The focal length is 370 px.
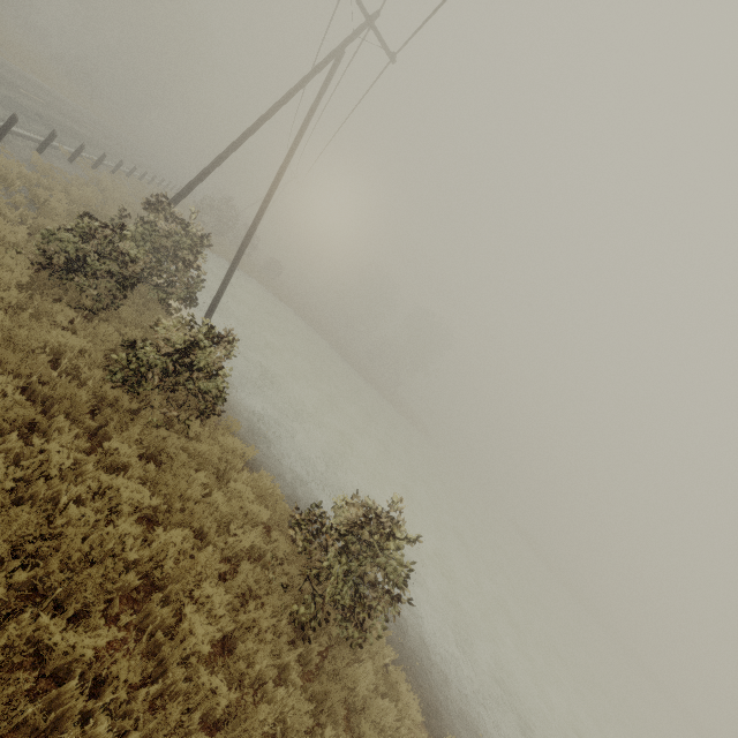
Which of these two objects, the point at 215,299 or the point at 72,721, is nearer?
the point at 72,721

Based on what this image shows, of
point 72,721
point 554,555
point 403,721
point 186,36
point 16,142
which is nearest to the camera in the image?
point 72,721

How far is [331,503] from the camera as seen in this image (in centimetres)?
1176

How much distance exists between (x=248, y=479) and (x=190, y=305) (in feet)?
23.8

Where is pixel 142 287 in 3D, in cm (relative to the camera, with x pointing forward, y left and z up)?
(1119, 687, 246)

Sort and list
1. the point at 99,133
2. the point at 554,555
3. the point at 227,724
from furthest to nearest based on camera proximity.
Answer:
the point at 554,555 > the point at 99,133 > the point at 227,724

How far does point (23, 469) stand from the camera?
4621 millimetres

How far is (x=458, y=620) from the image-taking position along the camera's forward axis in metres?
12.9

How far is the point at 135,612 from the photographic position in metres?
4.61

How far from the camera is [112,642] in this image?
4180mm

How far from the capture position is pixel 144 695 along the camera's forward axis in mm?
3744

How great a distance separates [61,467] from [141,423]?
5.43 feet

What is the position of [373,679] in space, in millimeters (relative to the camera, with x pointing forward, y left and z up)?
(6637, -73, -5589)

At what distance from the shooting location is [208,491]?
264 inches

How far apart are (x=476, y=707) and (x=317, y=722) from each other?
254 inches

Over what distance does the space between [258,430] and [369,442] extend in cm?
1293

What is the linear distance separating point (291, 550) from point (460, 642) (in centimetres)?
785

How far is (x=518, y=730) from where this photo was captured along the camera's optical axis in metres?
10.3

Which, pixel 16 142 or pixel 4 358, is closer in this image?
pixel 4 358

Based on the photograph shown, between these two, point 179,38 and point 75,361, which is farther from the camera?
point 179,38
